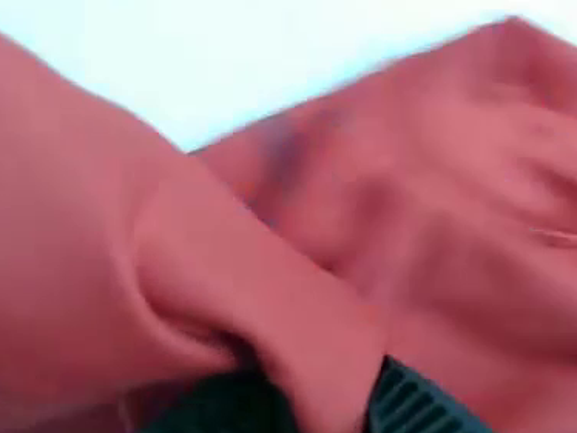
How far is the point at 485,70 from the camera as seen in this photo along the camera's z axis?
0.183 meters

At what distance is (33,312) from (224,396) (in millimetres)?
34

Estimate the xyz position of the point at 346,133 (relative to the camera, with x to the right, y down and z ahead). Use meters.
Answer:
(0.015, -0.021, 0.178)

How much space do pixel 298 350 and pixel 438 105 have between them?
87mm

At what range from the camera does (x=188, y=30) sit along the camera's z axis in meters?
0.202

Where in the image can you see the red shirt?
[525,196]

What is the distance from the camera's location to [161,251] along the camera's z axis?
121mm

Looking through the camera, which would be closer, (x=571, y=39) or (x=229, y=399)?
(x=229, y=399)

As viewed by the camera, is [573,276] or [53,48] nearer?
[573,276]

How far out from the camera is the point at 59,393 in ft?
0.415

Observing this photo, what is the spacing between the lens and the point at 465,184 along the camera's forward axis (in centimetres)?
17.3

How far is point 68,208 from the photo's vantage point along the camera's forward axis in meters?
0.118

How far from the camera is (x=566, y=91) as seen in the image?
7.05 inches

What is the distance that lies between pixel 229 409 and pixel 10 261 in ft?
0.139

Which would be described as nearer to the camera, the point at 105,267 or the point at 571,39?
the point at 105,267

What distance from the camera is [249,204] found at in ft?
0.593

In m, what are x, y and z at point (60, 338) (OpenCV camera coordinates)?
(-0.038, 0.020, 0.120)

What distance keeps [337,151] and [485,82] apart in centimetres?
4.4
